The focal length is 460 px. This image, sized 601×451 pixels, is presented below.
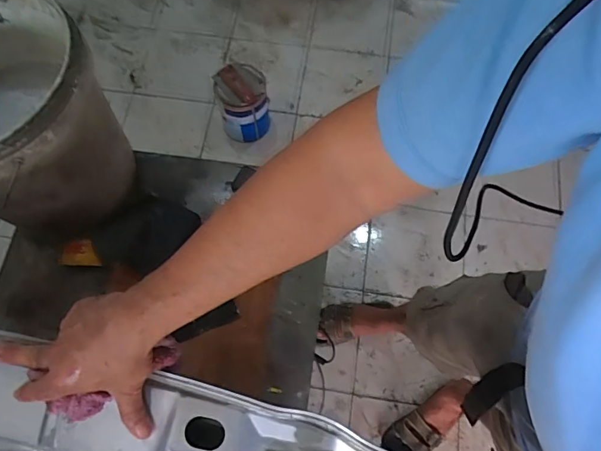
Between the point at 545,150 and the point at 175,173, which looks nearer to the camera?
the point at 545,150

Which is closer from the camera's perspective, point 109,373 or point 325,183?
point 325,183

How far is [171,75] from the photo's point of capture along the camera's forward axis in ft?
5.228

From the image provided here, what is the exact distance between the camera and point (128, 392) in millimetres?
421

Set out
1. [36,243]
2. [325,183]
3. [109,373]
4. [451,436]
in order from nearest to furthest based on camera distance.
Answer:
[325,183] < [109,373] < [36,243] < [451,436]

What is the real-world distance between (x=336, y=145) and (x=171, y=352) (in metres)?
0.279

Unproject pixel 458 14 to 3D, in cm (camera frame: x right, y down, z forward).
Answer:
(8.8, -11.7, 25.5)

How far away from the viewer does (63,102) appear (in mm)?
559

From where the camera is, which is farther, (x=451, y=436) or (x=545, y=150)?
(x=451, y=436)

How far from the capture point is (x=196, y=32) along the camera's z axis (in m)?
1.651

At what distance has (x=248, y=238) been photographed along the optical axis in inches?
13.21

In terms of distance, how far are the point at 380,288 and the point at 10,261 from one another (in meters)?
0.980

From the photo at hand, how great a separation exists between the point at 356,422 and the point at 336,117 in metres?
1.128

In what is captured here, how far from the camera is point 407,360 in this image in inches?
51.72

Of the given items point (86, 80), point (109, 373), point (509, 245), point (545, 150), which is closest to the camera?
point (545, 150)

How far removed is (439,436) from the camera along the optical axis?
1.188 meters

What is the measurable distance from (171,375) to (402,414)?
97.5 cm

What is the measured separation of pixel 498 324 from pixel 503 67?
440 millimetres

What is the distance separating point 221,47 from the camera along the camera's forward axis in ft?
5.411

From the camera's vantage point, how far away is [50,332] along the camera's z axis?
75.3cm

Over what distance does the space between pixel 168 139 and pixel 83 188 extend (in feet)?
2.909

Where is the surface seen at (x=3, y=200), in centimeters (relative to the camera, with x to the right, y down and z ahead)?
(-39.7, -3.3, 60.3)

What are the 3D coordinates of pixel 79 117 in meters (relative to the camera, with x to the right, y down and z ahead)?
(-0.292, -0.143, 0.600)
